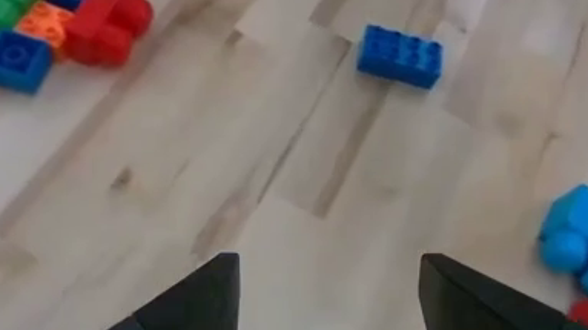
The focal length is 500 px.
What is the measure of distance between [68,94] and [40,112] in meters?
0.02

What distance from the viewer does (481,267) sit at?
1.112 feet

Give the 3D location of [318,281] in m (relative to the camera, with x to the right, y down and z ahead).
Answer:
(0.015, 0.074, 0.312)

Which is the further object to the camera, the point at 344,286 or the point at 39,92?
the point at 39,92

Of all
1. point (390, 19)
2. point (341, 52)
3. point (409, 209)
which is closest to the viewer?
point (409, 209)

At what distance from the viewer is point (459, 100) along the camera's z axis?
0.41 m

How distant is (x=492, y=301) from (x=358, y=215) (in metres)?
0.26

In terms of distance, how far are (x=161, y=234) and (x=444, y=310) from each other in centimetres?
24.2

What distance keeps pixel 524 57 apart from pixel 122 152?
13.75 inches

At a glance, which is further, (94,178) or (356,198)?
(356,198)

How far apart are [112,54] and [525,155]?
12.54 inches

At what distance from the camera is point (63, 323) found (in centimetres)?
27.2

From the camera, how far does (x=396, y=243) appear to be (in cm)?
33.5

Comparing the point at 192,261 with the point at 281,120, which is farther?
the point at 281,120

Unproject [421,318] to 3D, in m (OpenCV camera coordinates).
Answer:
(0.081, 0.098, 0.314)

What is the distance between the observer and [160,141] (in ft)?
1.10

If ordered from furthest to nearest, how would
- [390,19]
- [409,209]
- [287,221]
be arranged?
[390,19], [409,209], [287,221]

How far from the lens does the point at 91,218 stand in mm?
303

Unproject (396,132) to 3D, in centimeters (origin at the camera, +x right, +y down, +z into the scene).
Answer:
(7.7, -2.4, 37.9)

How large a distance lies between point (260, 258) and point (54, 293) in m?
0.12

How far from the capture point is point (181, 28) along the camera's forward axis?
1.265 feet

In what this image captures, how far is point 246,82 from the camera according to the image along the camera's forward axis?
1.228 feet

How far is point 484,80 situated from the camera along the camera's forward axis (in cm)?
42.2
